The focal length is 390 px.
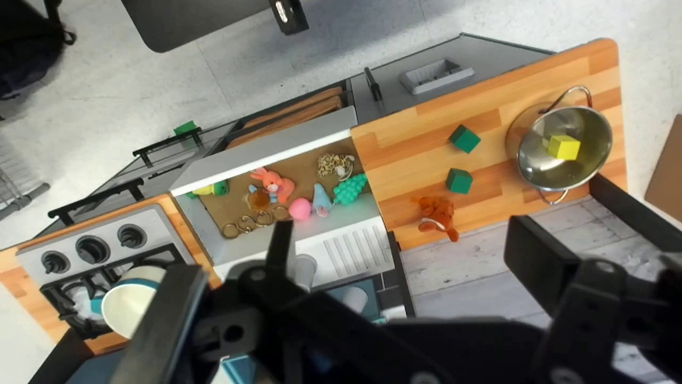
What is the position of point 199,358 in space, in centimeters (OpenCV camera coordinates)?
(-3.7, 4.4, 10.3)

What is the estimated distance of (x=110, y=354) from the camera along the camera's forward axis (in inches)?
30.17

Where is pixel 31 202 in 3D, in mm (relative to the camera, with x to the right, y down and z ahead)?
(-1011, 34, 1283)

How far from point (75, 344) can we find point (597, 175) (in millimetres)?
975

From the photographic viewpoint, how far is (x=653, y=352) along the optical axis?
0.372 ft

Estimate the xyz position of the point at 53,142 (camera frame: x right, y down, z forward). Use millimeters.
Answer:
(-876, -151, 1197)

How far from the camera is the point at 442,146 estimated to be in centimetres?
61.4

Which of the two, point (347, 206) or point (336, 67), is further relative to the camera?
point (336, 67)

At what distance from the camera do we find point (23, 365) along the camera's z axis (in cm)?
142.8

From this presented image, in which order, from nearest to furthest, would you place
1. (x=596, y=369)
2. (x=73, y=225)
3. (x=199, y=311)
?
(x=596, y=369), (x=199, y=311), (x=73, y=225)

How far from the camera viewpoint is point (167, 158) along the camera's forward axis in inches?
39.78

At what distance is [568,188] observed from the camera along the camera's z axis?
1.889 ft

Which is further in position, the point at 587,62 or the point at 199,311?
the point at 587,62

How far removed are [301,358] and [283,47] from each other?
1074mm

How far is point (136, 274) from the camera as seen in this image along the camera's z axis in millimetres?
659

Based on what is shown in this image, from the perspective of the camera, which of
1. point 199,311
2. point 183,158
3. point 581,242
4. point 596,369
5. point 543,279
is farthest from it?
point 183,158

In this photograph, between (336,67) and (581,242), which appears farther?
(336,67)

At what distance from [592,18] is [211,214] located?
40.59 inches

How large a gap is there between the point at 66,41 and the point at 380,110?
0.956 m

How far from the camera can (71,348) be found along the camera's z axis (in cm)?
76.0

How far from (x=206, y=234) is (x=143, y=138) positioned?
618 millimetres

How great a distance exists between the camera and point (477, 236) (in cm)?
65.5

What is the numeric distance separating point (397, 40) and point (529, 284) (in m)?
1.009
